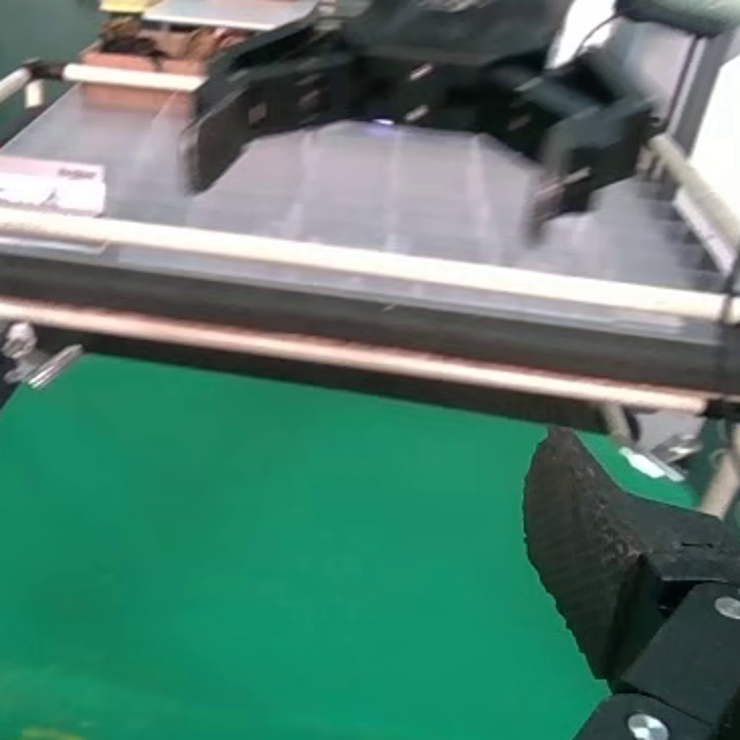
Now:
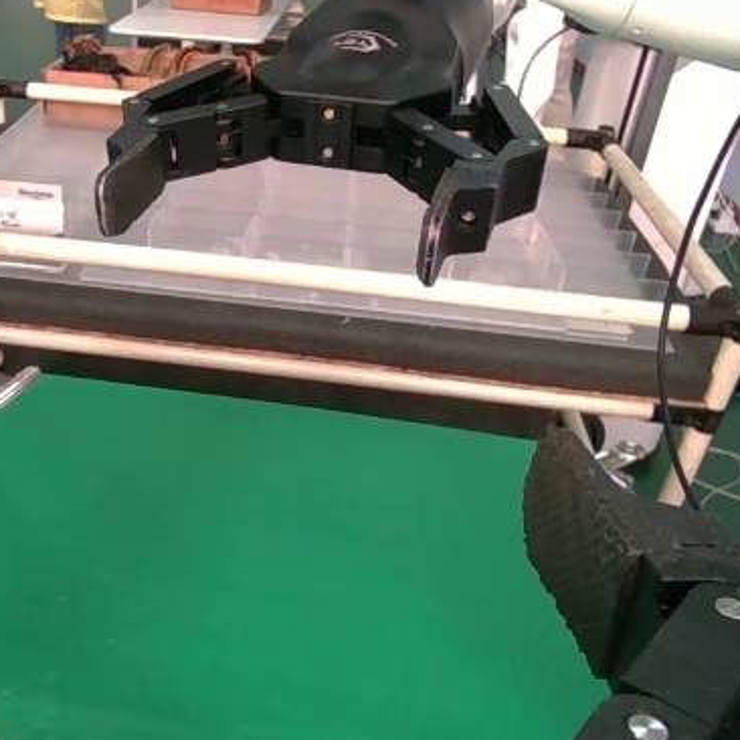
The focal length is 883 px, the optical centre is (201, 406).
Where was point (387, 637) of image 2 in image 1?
[434, 627]
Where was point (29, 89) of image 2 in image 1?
[67, 71]
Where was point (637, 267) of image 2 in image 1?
[688, 259]
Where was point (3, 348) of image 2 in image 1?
[37, 330]
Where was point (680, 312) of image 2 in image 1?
[738, 303]
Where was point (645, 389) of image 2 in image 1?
[698, 383]
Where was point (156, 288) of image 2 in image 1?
[196, 270]
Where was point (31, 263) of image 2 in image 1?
[70, 244]
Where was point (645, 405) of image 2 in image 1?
[696, 399]
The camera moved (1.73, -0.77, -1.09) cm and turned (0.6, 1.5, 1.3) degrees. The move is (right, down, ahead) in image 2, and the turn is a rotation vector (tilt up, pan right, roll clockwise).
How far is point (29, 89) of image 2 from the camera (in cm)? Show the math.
In image 1: (67, 71)
Lens distortion: small
Without the rotation = (67, 71) rotated by (-0.6, -1.5, -1.3) degrees = (36, 83)
Shift in x = 36 - 29 = 7 px, too small to triangulate
Estimated depth ≈ 157.3 cm
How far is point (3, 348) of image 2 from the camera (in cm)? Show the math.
In image 1: (37, 330)
Lens distortion: small
Without the rotation = (37, 330) rotated by (-0.6, -1.5, -1.3) degrees = (12, 343)
Shift in x = 12 - 3 = 9 px, too small to triangulate
Estimated depth ≈ 107.8 cm
